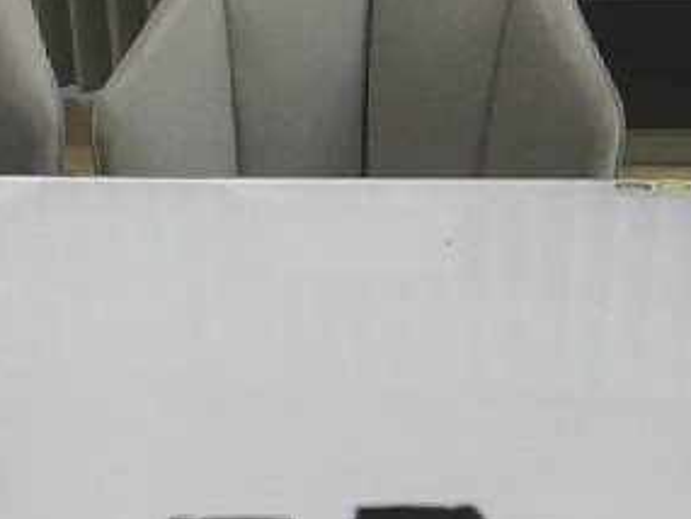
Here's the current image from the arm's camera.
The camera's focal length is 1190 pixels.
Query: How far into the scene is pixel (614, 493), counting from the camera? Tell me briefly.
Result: Estimated at 49.3 cm.
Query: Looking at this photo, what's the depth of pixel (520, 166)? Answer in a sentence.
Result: It's 109.3 cm away.
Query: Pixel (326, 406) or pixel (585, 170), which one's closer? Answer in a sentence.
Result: Pixel (326, 406) is closer.
